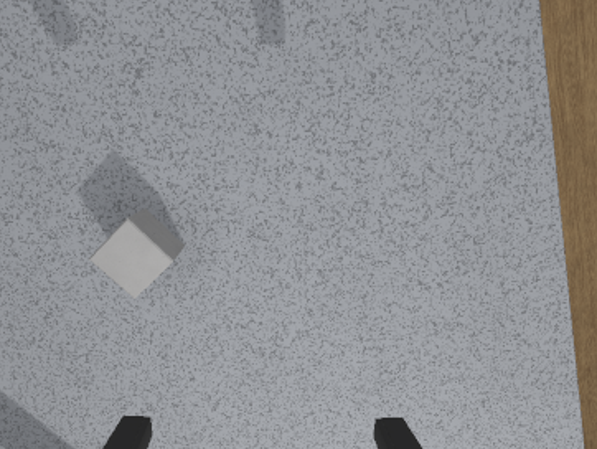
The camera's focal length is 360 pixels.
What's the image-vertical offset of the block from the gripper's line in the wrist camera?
up by 4.5 cm
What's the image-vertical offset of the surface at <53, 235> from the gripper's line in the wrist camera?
up by 4.9 cm
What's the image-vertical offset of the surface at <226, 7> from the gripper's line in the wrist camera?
up by 20.2 cm
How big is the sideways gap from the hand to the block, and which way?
left by 8.5 cm
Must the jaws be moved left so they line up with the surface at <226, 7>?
yes
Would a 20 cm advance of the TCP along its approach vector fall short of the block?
no
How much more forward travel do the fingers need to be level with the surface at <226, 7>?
14.9 cm
